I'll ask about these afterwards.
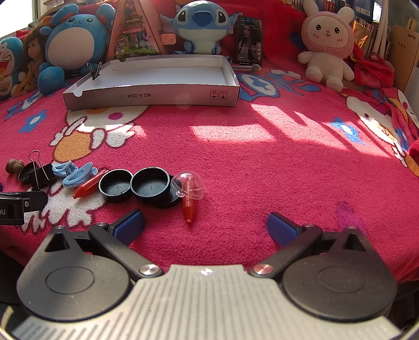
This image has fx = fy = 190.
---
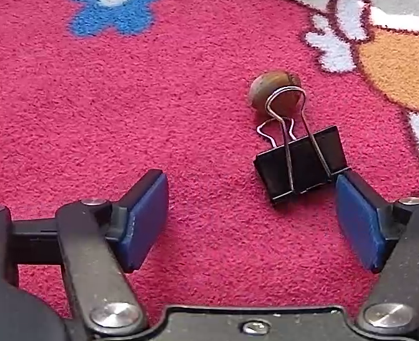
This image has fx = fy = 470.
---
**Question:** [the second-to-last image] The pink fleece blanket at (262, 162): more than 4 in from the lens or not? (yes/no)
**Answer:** yes

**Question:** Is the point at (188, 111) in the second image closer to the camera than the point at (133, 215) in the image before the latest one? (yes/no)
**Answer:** no

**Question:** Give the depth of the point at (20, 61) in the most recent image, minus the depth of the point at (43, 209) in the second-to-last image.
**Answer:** 3.7 in

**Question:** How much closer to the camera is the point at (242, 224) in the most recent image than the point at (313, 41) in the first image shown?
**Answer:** 9.3 in

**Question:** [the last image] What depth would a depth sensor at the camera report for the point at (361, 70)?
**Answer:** 8.4 in

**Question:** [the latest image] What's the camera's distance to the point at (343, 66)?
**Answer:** 8.5 in

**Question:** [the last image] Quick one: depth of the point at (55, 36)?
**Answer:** 9.6 in

